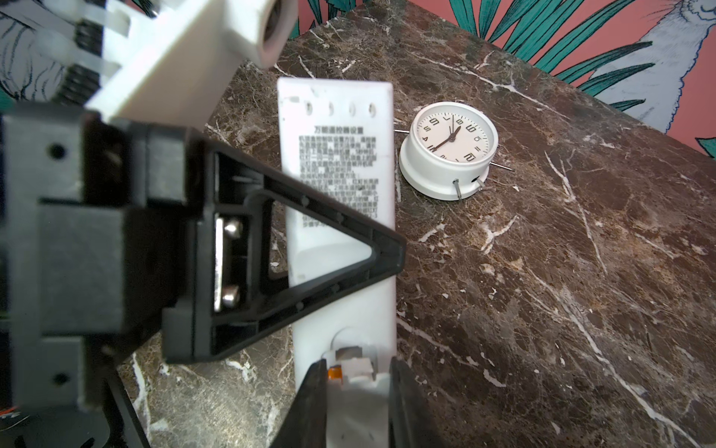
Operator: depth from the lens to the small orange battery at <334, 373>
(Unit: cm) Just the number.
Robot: 9.7
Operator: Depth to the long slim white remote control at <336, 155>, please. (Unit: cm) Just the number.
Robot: 10.3
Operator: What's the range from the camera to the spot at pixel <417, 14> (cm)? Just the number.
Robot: 52.0
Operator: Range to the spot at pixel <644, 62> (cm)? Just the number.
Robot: 38.4
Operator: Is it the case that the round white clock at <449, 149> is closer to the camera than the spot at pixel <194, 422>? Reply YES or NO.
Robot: NO.
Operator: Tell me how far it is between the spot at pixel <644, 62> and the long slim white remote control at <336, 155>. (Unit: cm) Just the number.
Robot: 57.1
